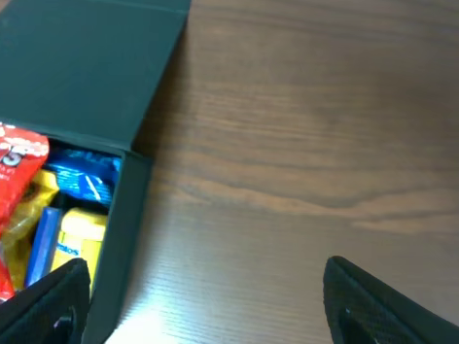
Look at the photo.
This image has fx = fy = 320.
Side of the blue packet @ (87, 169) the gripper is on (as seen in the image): right
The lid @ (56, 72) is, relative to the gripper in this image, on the left.
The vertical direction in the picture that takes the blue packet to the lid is up.
